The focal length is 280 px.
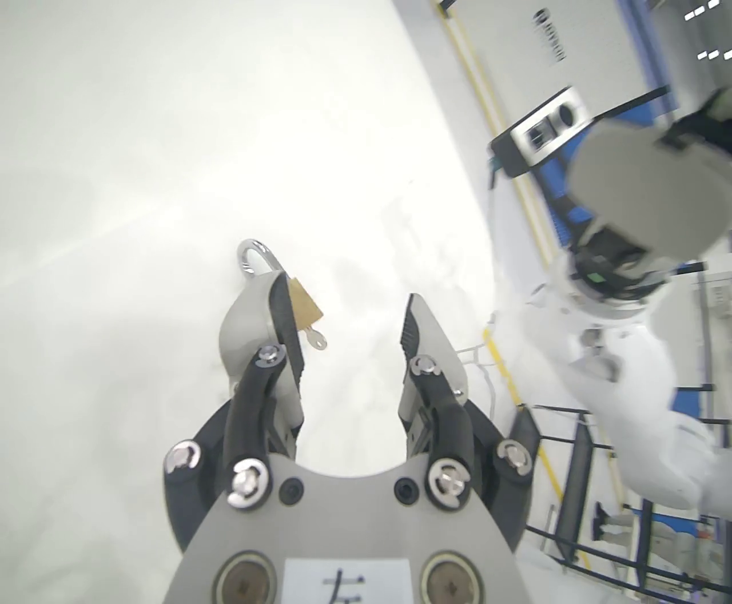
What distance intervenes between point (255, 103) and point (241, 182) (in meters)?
0.077

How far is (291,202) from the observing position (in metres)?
0.243

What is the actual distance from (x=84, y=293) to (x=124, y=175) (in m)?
0.077

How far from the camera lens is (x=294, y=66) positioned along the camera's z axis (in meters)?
0.257

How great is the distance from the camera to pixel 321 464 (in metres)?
0.240

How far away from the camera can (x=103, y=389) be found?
0.149 metres

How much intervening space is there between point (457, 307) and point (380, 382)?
195 millimetres

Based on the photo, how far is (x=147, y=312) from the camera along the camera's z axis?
0.546ft

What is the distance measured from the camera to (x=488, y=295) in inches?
19.67

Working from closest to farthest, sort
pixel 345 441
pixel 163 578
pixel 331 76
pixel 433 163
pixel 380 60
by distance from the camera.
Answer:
pixel 163 578 < pixel 345 441 < pixel 331 76 < pixel 380 60 < pixel 433 163

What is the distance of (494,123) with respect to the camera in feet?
7.844

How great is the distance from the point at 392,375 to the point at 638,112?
290.2 centimetres

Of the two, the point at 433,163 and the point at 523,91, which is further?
the point at 523,91

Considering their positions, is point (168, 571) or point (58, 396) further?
point (168, 571)

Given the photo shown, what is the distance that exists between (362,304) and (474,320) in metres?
0.254

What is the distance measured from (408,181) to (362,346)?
0.230 metres

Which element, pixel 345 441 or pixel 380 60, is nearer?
pixel 345 441

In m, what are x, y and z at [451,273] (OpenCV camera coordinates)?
(0.146, -0.044, 0.415)

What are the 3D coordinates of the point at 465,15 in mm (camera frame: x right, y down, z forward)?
(897, -2340, 2053)

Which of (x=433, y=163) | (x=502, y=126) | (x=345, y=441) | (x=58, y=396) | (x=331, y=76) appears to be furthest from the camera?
(x=502, y=126)

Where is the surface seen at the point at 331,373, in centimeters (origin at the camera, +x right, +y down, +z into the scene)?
(-2.2, 6.7, 25.4)

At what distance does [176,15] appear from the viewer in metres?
0.188

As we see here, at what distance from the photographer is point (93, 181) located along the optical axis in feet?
0.500
